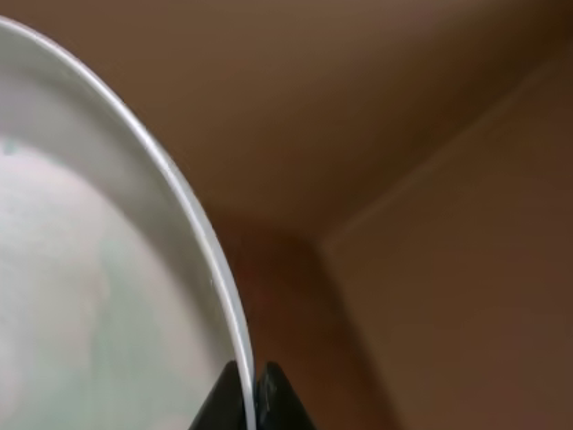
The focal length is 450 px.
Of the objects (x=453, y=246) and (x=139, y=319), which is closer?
(x=139, y=319)

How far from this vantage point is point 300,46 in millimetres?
563

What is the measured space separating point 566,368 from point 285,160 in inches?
19.48

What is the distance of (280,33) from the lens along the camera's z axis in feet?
1.770

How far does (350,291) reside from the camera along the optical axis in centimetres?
85.1

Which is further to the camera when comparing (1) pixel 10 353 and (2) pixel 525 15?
(2) pixel 525 15

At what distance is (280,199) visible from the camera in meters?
0.780

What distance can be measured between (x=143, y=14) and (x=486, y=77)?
1.739 ft

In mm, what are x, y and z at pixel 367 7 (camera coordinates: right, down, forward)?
(98, -254, 555)

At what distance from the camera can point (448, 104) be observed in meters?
0.737

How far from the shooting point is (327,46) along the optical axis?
0.577m

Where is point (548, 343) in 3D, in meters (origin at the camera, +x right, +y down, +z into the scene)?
(0.371, 0.183, 0.660)

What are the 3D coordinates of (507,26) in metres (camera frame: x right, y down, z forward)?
(0.311, -0.266, 0.655)

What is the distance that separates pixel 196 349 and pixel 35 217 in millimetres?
62

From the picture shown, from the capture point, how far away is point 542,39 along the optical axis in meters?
0.696

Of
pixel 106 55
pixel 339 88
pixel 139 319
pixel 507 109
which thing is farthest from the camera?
pixel 507 109

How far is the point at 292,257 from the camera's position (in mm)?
816

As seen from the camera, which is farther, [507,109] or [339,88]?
[507,109]

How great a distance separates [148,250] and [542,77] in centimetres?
78.4

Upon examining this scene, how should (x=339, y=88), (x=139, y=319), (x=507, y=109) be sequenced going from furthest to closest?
(x=507, y=109)
(x=339, y=88)
(x=139, y=319)

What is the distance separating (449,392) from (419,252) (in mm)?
226

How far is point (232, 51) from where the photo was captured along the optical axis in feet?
1.759

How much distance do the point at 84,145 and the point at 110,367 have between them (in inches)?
2.42
